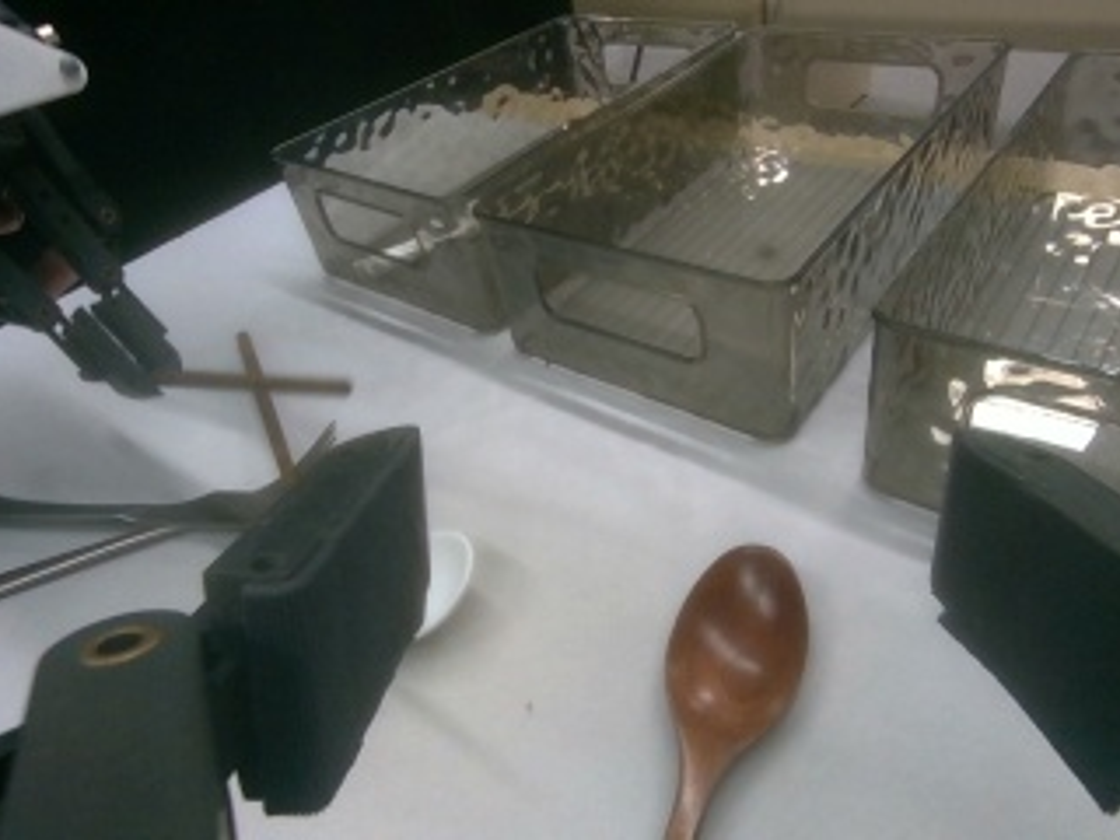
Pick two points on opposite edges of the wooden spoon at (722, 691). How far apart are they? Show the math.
Actual size ~ 3.7 cm
Endpoints: (666, 691), (796, 691)
Size in the image = 796 - 666 = 130 px
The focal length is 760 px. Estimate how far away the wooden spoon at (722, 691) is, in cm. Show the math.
Distance = focal length * actual size / size in the image = 760 * 3.7 / 130 = 21.6 cm
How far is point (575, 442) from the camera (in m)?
0.33
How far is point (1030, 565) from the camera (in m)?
0.08
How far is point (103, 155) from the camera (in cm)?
56.5
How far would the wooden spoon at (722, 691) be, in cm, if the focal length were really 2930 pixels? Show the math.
Distance = focal length * actual size / size in the image = 2930 * 3.7 / 130 = 83.4 cm
